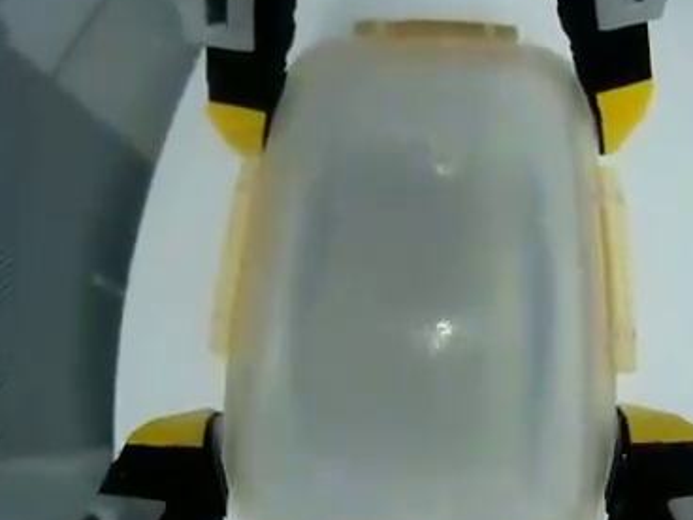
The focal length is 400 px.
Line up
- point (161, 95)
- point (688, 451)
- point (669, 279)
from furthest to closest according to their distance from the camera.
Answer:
1. point (161, 95)
2. point (669, 279)
3. point (688, 451)

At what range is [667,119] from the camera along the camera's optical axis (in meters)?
0.170

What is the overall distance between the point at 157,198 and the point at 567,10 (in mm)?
223

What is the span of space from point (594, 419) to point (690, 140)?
0.185m

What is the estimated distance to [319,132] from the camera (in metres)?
0.149

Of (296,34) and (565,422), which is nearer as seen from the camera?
(565,422)

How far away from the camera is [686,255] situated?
0.492ft

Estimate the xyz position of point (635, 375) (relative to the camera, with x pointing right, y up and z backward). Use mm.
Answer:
(129, -57, -143)

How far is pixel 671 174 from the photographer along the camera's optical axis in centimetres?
16.2

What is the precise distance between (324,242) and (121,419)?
0.532 feet

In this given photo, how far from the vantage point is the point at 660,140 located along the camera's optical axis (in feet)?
0.552

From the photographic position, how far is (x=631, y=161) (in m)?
0.169

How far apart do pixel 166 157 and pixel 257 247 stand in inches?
4.88

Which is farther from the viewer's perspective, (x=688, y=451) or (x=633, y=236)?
(x=633, y=236)

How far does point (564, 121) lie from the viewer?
131 mm

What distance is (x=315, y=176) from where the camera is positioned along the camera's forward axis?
14.8 centimetres

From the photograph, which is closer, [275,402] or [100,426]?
[275,402]

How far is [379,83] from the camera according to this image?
0.488ft

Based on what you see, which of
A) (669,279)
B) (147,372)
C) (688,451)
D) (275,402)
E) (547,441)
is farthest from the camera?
(147,372)

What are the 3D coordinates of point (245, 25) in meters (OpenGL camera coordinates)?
(-0.033, 0.068, -0.102)

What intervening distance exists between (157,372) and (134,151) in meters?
0.162

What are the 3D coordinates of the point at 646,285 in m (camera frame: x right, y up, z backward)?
(0.142, -0.015, -0.152)

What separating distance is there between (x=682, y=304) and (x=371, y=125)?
17.3cm
